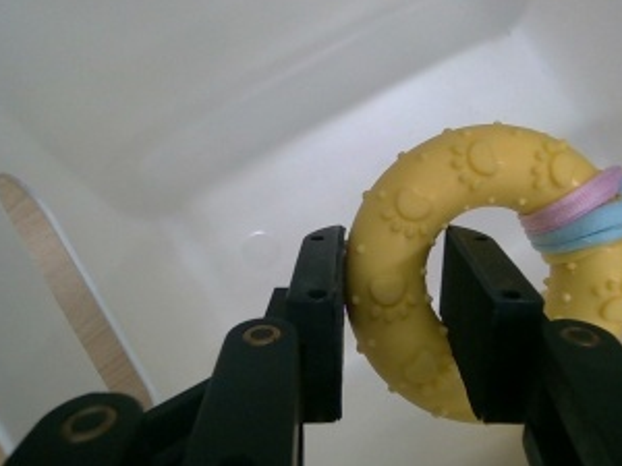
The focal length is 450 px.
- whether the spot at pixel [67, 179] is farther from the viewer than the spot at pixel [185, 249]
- No.
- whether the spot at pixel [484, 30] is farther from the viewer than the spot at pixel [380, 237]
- Yes.
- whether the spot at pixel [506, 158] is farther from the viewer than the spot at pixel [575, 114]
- No.
